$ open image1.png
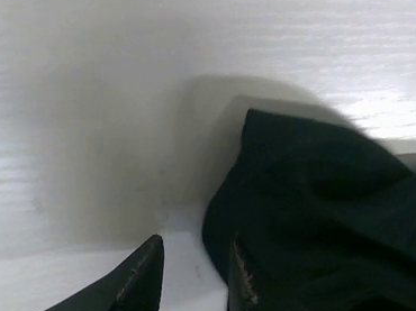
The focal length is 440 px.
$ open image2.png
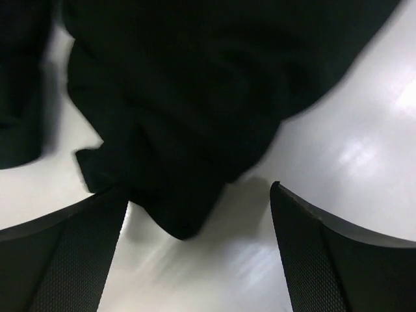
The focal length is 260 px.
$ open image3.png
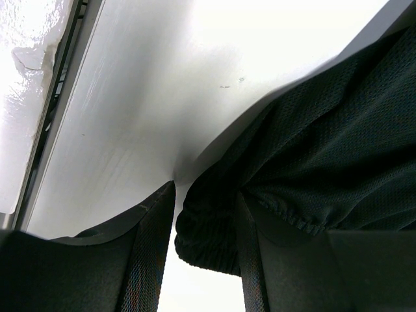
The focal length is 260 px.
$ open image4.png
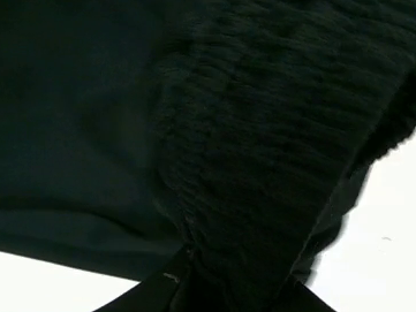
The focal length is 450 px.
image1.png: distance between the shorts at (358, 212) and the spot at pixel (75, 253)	102 millimetres
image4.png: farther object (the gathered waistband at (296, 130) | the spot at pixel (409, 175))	The spot at pixel (409, 175)
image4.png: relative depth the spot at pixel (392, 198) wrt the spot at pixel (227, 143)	232 millimetres
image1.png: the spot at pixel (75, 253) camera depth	144 millimetres
